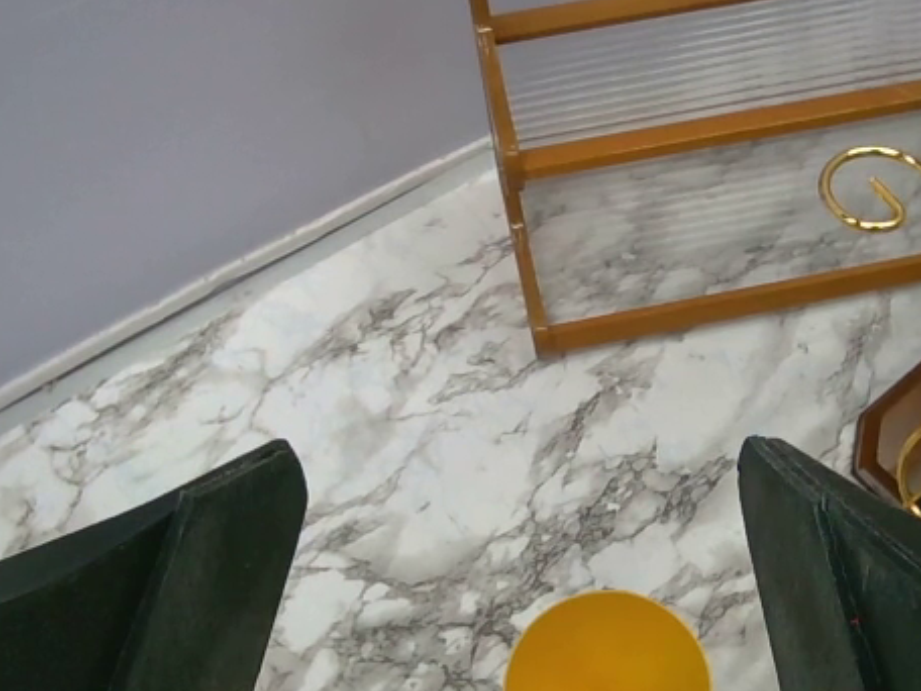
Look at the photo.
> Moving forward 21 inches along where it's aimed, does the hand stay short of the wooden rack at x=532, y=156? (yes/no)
no
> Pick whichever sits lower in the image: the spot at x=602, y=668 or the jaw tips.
the spot at x=602, y=668
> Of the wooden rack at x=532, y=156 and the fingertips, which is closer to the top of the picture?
the wooden rack at x=532, y=156
